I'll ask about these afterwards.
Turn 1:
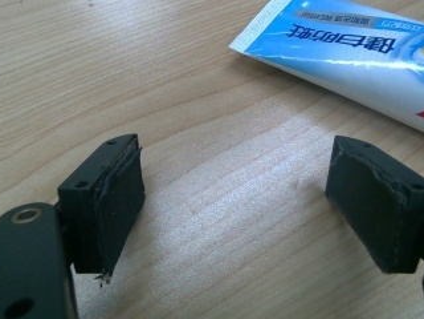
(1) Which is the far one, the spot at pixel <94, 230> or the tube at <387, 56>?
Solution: The tube at <387, 56>, by depth.
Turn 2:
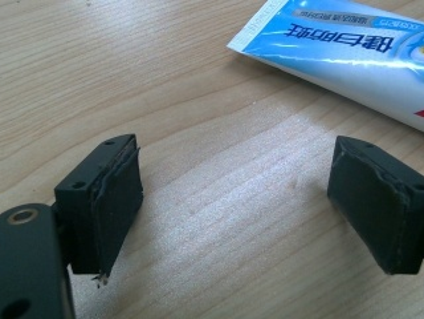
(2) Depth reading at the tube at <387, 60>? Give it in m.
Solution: Looks like 0.105 metres.
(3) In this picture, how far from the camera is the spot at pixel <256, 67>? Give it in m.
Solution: 0.133 metres.
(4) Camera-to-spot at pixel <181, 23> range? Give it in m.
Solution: About 0.145 metres from the camera.
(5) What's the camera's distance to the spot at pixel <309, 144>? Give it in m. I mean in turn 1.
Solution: Roughly 0.117 metres.
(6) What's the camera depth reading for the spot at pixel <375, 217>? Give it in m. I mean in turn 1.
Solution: Approximately 0.074 metres.
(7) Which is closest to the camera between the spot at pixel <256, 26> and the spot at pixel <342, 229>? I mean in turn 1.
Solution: That's the spot at pixel <342, 229>.
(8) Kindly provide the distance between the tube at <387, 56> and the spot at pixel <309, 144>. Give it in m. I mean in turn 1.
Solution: Looks like 0.043 metres.
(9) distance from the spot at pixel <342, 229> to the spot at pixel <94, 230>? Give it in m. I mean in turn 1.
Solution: Estimated: 0.082 metres.
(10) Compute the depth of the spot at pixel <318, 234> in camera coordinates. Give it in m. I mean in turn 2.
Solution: Depth: 0.101 metres.
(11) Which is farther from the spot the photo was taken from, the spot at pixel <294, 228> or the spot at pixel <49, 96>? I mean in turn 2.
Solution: It would be the spot at pixel <49, 96>.
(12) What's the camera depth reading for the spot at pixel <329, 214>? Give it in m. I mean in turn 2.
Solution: Close to 0.104 metres.
